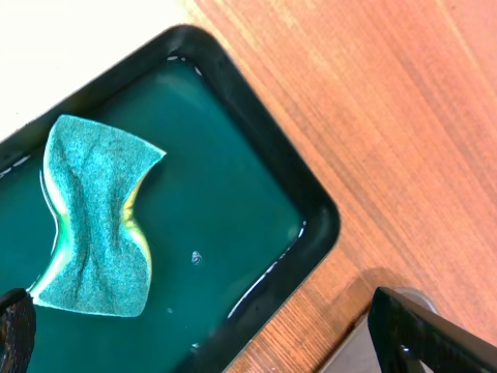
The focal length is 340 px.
- Tell me the sideways offset of the small black glossy tray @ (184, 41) relative to the end effector.
- left by 1.2 centimetres
- Tell me the sideways offset of the green sponge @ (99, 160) relative to the end effector.
- left by 5.9 centimetres
- To get the small black glossy tray straight ahead of the gripper, up or down in its camera view?
- up
- By how much should the gripper move forward to bring its tips level with the green sponge?
- around 11.3 centimetres
